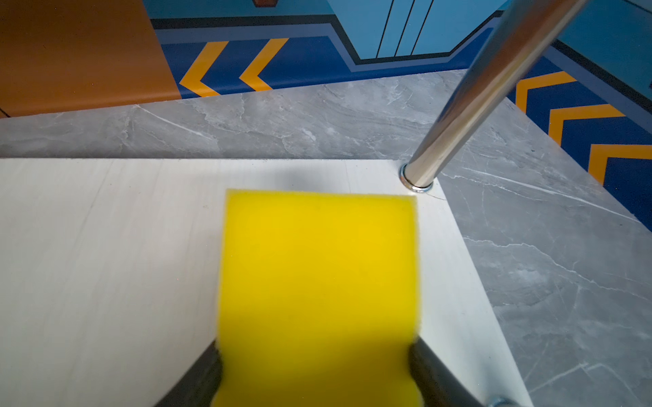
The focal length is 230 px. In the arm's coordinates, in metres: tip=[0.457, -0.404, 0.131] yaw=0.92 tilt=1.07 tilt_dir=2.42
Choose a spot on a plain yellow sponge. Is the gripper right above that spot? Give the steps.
Plain yellow sponge: pixel (318, 268)
Spot straight below the gripper: (316, 331)
Error right in the picture ≈ -0.003 m
Error up in the picture ≈ 0.014 m
Picture right, in the arm's axes = (cos(yaw), sin(yaw)) = (cos(0.92), sin(0.92)) = (0.606, 0.796)
Picture up, in the arm's axes = (-sin(yaw), cos(yaw)) = (-0.796, 0.606)
Move = error right × picture right + error up × picture up = -0.003 × (0.606, 0.796) + 0.014 × (-0.796, 0.606) = (-0.013, 0.006) m
New position = tip + move = (0.457, -0.404) + (-0.013, 0.006) = (0.444, -0.398) m
Length of the move = √((-0.013)² + 0.006²) = 0.014 m
Lined up (within 0.02 m)? 0.014 < 0.02, so yes
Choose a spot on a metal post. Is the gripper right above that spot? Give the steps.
Metal post: pixel (469, 98)
Spot straight below the gripper: (316, 331)
Error right in the picture ≈ 0.086 m
Error up in the picture ≈ 0.111 m
Picture right, in the arm's axes = (cos(yaw), sin(yaw)) = (cos(0.92), sin(0.92)) = (0.606, 0.796)
Picture up, in the arm's axes = (-sin(yaw), cos(yaw)) = (-0.796, 0.606)
Move = error right × picture right + error up × picture up = 0.086 × (0.606, 0.796) + 0.111 × (-0.796, 0.606) = (-0.036, 0.136) m
New position = tip + move = (0.457, -0.404) + (-0.036, 0.136) = (0.421, -0.268) m
Length of the move = √((-0.036)² + 0.136²) = 0.141 m
Lined up (within 0.02 m)? 0.141 ≥ 0.02, so no
